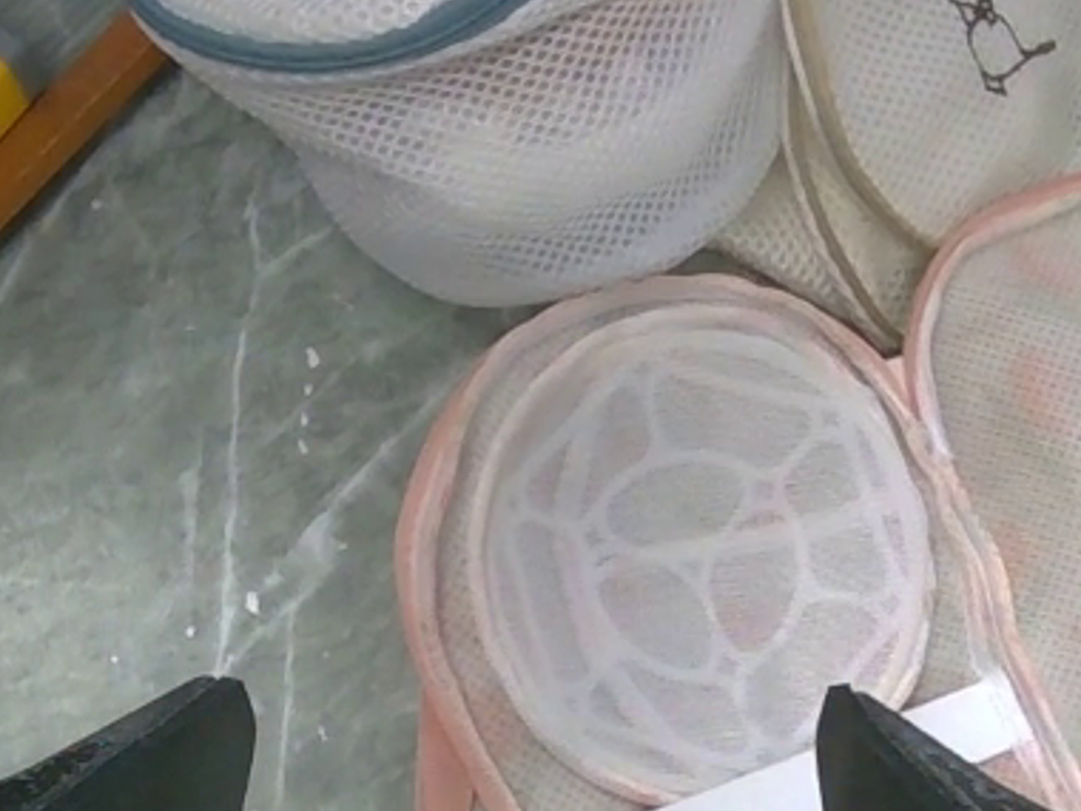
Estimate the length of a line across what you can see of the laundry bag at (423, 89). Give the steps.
Actual size: about 16.7 cm
Edges: (214, 89), (780, 89)
Size in pixels = 780 - 214 = 566 px
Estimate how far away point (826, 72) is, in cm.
37.2
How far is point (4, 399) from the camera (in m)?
0.382
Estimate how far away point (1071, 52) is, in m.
0.424
